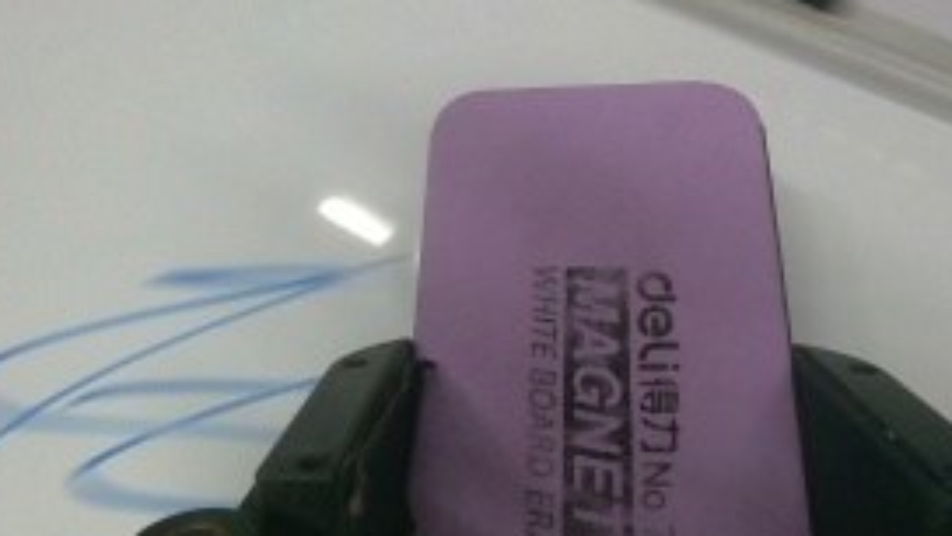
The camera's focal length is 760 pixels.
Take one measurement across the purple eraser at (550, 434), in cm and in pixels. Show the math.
True size ≈ 4.2 cm
Endpoints: (418, 434), (796, 434)
Size in the image = 796 − 418 = 378 px
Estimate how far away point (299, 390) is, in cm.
13.0
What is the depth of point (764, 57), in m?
0.152
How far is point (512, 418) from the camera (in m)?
0.086
